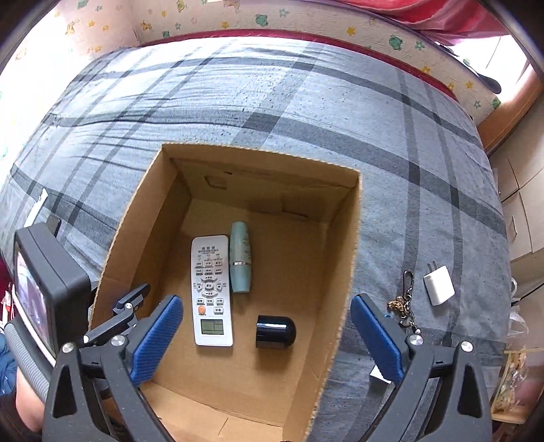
Q: quick q: the spot at (407, 150) farther from cam than the spot at (225, 265)? Answer yes or no.
A: yes
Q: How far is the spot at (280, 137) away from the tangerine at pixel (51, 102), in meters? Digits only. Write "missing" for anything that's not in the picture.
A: missing
Q: Where in the image do you see a white remote, and how far from the camera (in meters)? Write "missing" for anything that's not in the picture.
A: (211, 289), 0.233 meters
Q: Give the pixel coordinates of a teal tube. Write "missing" for anything that's not in the picture.
A: (240, 262)
Q: how far is the spot at (143, 198) from the spot at (403, 212) in real life
In meters, please. Digits only.
A: 0.365
Q: bed visible? Answer yes or no.
A: yes
